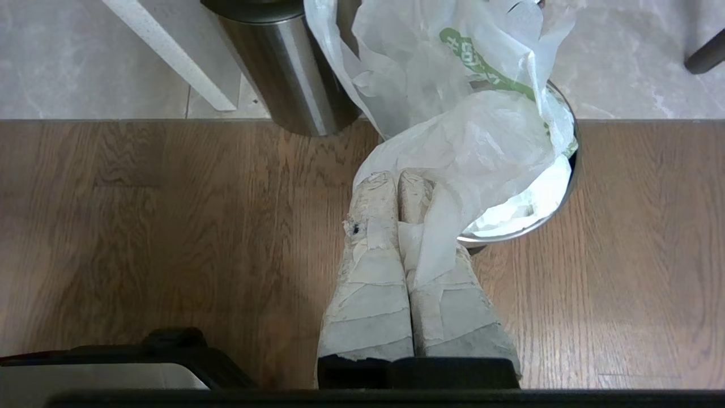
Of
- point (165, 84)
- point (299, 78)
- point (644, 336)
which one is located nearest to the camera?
point (299, 78)

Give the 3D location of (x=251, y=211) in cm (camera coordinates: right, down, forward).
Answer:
(-20.8, 1.2, 67.1)

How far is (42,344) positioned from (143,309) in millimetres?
194

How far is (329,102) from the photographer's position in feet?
1.906

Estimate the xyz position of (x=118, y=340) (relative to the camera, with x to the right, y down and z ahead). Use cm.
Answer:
(-44.0, 24.1, 64.6)

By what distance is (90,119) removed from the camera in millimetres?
721

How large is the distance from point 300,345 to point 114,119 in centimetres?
57.2

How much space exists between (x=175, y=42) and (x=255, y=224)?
1.037ft

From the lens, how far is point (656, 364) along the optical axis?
594mm

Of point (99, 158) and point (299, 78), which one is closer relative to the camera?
point (299, 78)

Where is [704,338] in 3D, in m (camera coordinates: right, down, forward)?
(0.565, 0.221, 0.599)

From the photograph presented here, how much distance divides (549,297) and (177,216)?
681 millimetres

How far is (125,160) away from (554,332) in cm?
84.6

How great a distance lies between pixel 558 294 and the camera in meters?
0.620

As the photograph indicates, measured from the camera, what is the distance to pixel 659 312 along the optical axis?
1.997 ft

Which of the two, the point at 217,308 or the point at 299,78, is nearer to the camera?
the point at 299,78

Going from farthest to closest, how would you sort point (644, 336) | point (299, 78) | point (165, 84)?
1. point (165, 84)
2. point (644, 336)
3. point (299, 78)

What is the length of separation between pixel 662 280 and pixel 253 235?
719 mm

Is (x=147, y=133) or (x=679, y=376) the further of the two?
(x=147, y=133)

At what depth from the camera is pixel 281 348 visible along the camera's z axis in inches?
24.72

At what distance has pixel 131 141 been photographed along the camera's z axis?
708 millimetres

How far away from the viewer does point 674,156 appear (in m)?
0.655

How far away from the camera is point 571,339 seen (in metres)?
0.606
